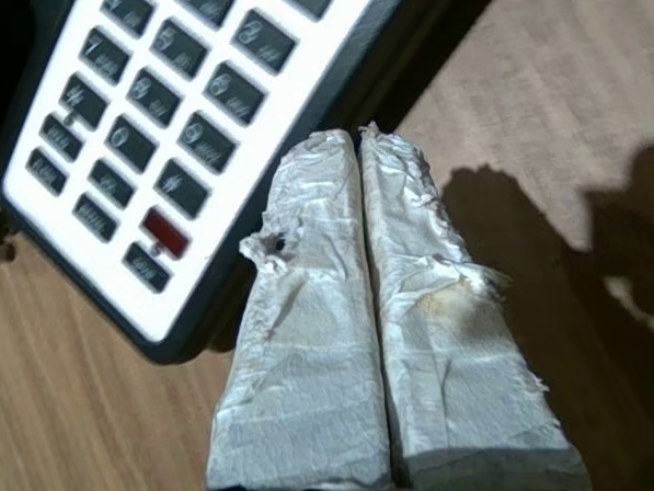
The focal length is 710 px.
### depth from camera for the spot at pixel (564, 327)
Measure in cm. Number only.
19.2

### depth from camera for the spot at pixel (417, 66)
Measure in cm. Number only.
19.7

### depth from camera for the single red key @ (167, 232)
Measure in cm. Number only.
18.7

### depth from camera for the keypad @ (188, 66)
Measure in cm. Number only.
17.4

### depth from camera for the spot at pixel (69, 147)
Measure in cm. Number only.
19.6

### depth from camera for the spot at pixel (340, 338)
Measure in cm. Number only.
8.0

